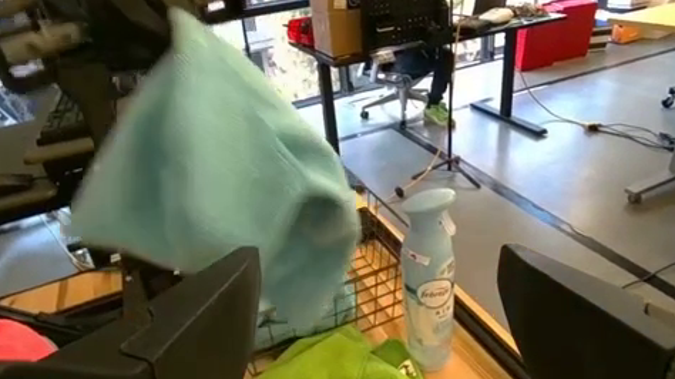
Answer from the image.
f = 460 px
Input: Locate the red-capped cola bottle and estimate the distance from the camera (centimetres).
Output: no red-capped cola bottle visible
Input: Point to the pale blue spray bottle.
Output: column 427, row 289
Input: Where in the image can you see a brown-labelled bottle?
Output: no brown-labelled bottle in view
